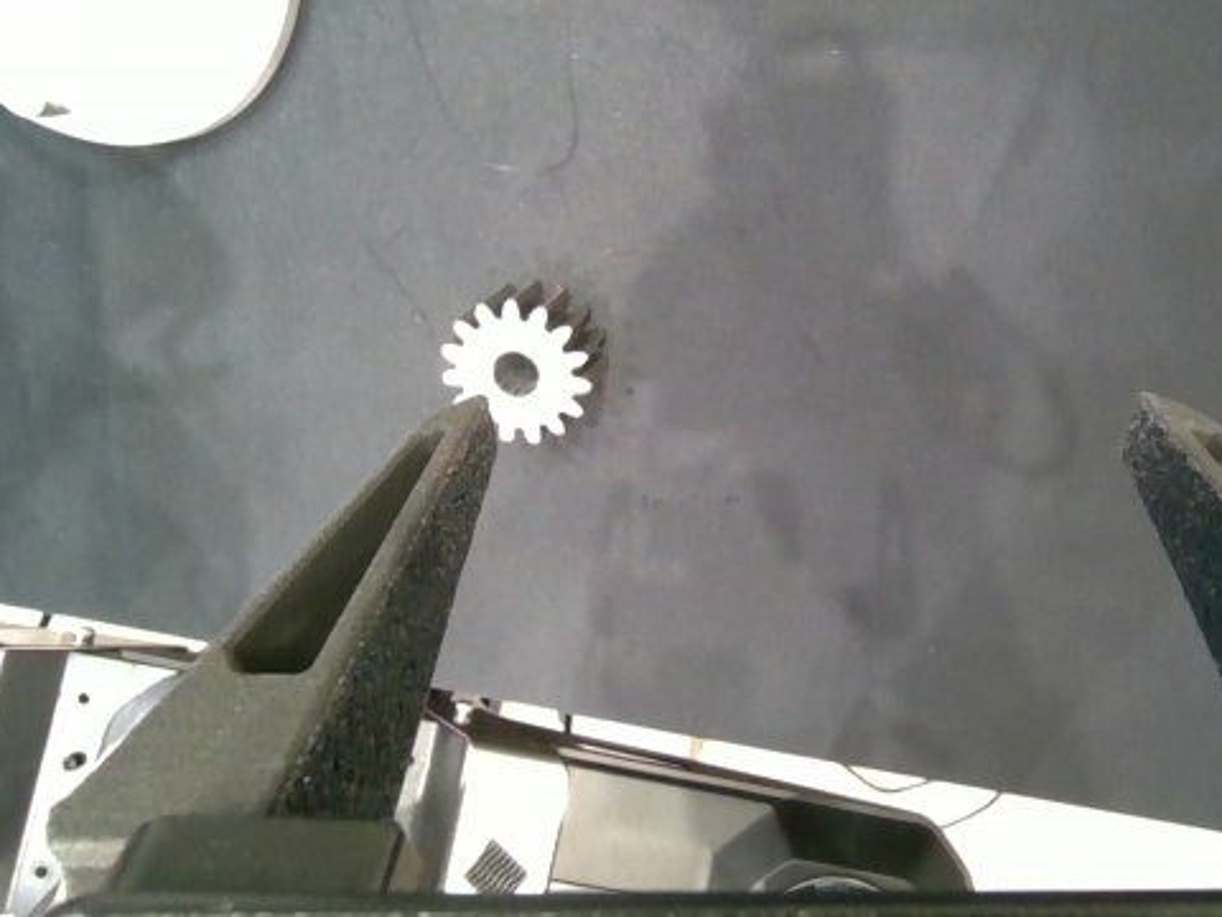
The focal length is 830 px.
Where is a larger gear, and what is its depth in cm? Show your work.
Position in the image: (523, 352)
Edges: (475, 311), (579, 415)
Apparent span = √((579 − 475)² + (415 − 311)²) = 147 px
True span ≈ 4.8 cm
Depth = focal length × true span ÷ apparent span = 830 × 4.8 ÷ 147 = 27.1 cm
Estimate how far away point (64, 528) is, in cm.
34.9
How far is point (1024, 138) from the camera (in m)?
0.27
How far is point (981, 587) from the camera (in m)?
0.34
